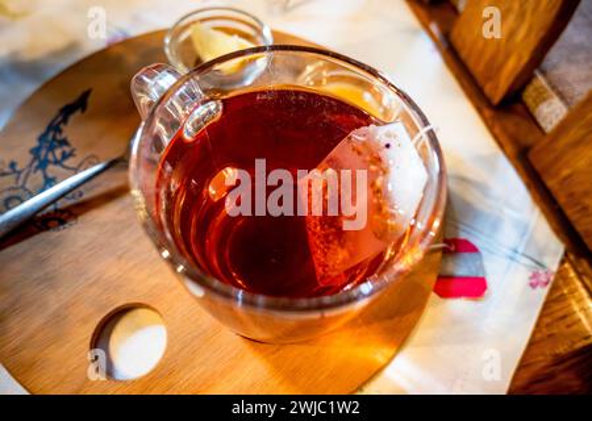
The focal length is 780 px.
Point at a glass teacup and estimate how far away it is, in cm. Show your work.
Location: (191, 137)
Endpoints: (154, 66), (380, 292)
Apparent span = sqrt((380 - 154)**2 + (292 - 66)**2) = 320 px
Real span ~ 9.4 cm
Depth = focal length * real span / apparent span = 780 * 9.4 / 320 = 22.9 cm
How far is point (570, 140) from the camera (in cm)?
27.6
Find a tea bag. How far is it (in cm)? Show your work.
Location: (367, 198)
Endpoints: (319, 282), (401, 123)
Apparent span = sqrt((401 - 319)**2 + (282 - 123)**2) = 179 px
Real span ~ 5.3 cm
Depth = focal length * real span / apparent span = 780 * 5.3 / 179 = 23.1 cm
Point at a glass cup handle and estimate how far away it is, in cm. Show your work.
Location: (151, 86)
Endpoints: (136, 107), (167, 65)
Apparent span = sqrt((167 - 136)**2 + (107 - 65)**2) = 52 px
Real span ~ 1.6 cm
Depth = focal length * real span / apparent span = 780 * 1.6 / 52 = 24.0 cm
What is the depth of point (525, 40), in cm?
28.7
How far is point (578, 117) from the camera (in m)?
0.271
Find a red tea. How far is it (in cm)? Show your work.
Location: (254, 236)
Endpoints: (238, 286), (272, 91)
Apparent span = sqrt((272 - 238)**2 + (286 - 91)**2) = 198 px
Real span ~ 6.2 cm
Depth = focal length * real span / apparent span = 780 * 6.2 / 198 = 24.4 cm
